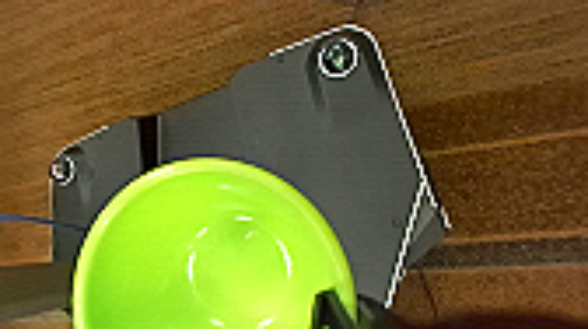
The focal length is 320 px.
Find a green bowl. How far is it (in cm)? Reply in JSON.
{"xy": [211, 253], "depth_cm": 17.1}
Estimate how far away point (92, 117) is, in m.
0.87
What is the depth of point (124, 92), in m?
0.85
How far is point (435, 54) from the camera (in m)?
0.57
